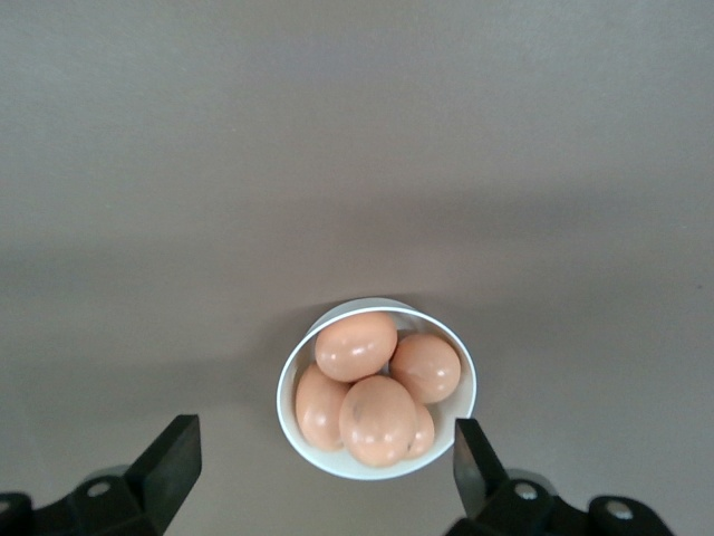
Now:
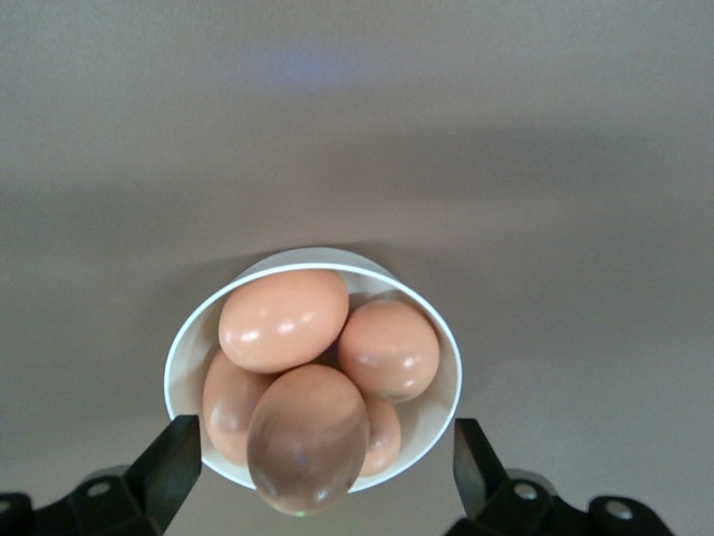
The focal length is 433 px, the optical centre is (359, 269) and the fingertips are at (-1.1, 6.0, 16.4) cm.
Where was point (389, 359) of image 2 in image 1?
[427, 370]
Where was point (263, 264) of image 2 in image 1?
[339, 309]
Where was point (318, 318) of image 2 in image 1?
[378, 345]
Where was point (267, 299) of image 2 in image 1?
[345, 333]
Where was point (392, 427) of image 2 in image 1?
[428, 422]
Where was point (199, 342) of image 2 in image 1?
[294, 364]
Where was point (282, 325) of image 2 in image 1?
[356, 350]
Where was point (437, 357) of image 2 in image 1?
[459, 370]
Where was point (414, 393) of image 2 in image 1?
[444, 395]
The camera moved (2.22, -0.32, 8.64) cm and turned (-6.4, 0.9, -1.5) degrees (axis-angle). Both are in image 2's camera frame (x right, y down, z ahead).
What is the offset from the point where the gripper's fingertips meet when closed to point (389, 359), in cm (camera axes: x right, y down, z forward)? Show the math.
Match in image 1: (427, 370)
Lens distortion: small
Corrected for the turn = (427, 370) rotated by (6.4, -0.9, 1.5) degrees = (417, 322)
Disparity in y = 322 - 359 = -37 px
Pixels from centre = 322 - 269 = 53 px
Depth = (focal length * move down - pixels from centre * move ahead) / disparity = (433 * (-0.32) - 53 * 8.64) / (-37) = (-138.56 - 457.92) / (-37) = -596.48 / (-37) = 16.1 cm
Right of the camera = (x - centre x) * depth / focal length = (389 - 359) * 16.1 / 433 = 1.1 cm
Down from the camera = (y - centre y) * depth / focal length = (359 - 269) * 16.1 / 433 = 3.3 cm
From the fingertips = (right, down, depth) - fingertips = (1.1, 3.3, 16.1) - (-1.1, 6.0, 16.4) = (2.2, -2.7, -0.3) cm
Is that point where the fingertips would close? no
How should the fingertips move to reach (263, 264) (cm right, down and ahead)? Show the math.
Match in image 1: (339, 309)
Lens distortion: small
Corrected for the turn = (339, 309) rotated by (6.4, -0.9, 1.5) degrees = (332, 260)
Disparity in x = 332 - 263 = 69 px
Pixels from centre = 332 - 359 = -27 px
Depth = (focal length * move right - pixels from centre * move ahead) / disparity = (433 * 2.22 - (-27) * 8.64) / 69 = (961.26 - (-233.28)) / 69 = 1194.54 / 69 = 17.3 cm
Right of the camera = (x - centre x) * depth / focal length = (263 - 359) * 17.3 / 433 = -3.8 cm
Down from the camera = (y - centre y) * depth / focal length = (264 - 269) * 17.3 / 433 = -0.2 cm
From the fingertips = (right, down, depth) - fingertips = (-3.8, -0.2, 17.3) - (-1.1, 6.0, 16.4) = (-2.7, -6.2, 0.9) cm
Is that point where the fingertips would close? no
